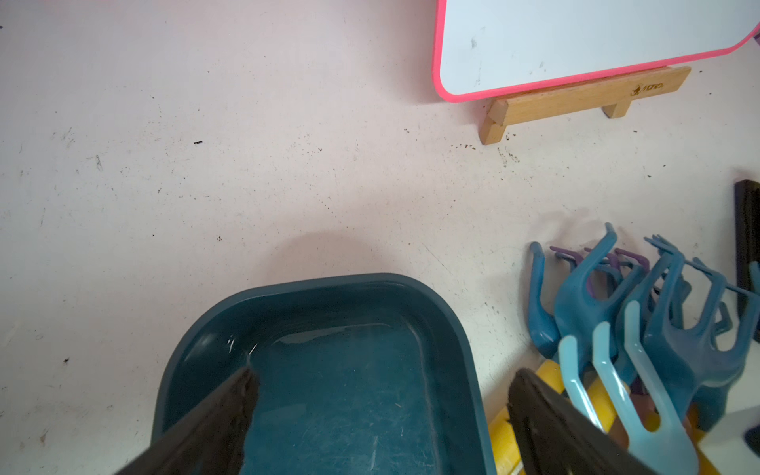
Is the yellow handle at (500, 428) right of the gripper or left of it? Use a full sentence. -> The side of the gripper that the yellow handle at (500, 428) is on is the right.
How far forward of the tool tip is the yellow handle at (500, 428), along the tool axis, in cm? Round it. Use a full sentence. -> The gripper's remaining advance to be level with the yellow handle at (500, 428) is 4 centimetres.
